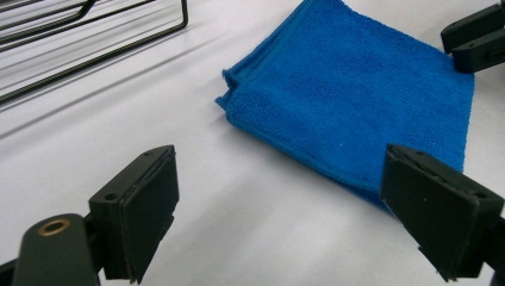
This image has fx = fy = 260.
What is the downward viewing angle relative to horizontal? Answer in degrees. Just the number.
59
